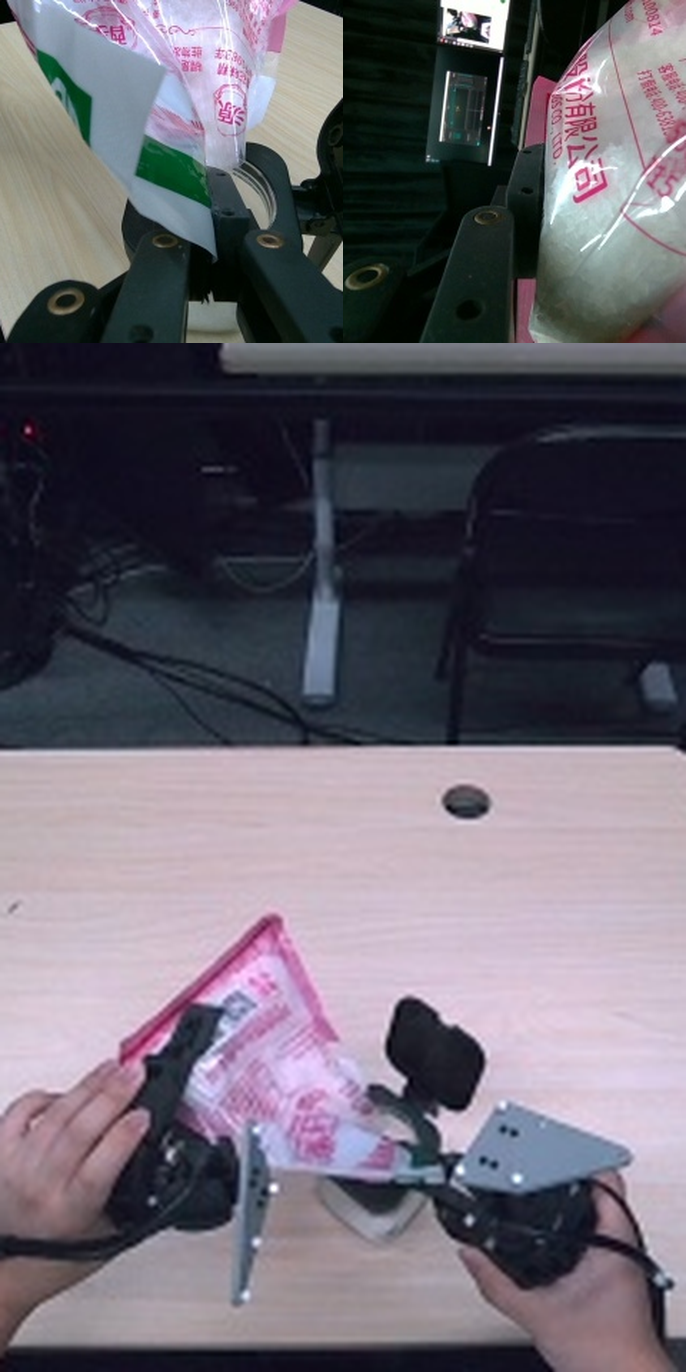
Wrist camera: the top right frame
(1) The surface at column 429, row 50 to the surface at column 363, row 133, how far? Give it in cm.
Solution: Approx. 66.6 cm.
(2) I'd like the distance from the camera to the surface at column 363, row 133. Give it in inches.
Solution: Approx. 82.4 in.
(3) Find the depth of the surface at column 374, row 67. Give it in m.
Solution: Approx. 2.002 m.
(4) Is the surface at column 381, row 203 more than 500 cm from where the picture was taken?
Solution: No.
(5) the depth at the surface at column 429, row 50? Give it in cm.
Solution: Approx. 193.2 cm.
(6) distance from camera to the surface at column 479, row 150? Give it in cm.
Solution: Approx. 189.6 cm.
